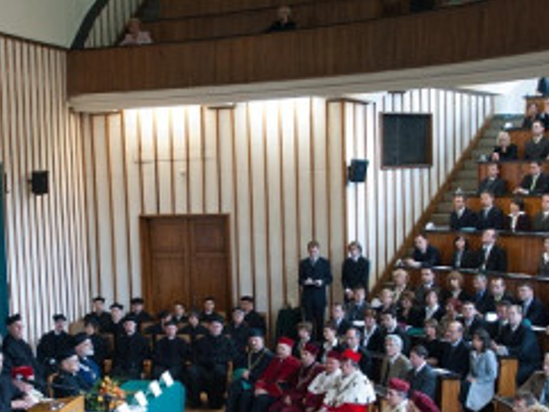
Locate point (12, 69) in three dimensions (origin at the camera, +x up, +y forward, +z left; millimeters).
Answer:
(1628, 11071, 3131)

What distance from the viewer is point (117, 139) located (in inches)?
513

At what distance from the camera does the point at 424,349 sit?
9.23 metres

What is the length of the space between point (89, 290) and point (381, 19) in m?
5.34

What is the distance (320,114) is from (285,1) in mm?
1880

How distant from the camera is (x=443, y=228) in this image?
42.9 feet

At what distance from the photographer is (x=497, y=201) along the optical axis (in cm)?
1170

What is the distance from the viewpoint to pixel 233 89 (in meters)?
12.1

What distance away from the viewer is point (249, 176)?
12.8 metres

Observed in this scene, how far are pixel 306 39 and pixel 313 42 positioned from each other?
0.09 metres

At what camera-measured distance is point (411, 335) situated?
32.9 ft

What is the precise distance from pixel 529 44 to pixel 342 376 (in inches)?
164

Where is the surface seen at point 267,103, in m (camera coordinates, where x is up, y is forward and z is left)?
(1.36, 12.69, 0.11)

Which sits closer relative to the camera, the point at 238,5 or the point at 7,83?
the point at 7,83

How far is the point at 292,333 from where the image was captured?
12.3 m

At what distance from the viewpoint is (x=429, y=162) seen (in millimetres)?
14040

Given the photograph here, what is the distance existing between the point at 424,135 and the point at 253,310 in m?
3.81

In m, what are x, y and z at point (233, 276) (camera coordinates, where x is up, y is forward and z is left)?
(-0.98, 12.98, 0.58)

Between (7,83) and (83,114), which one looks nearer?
(7,83)

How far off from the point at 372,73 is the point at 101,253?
454 centimetres
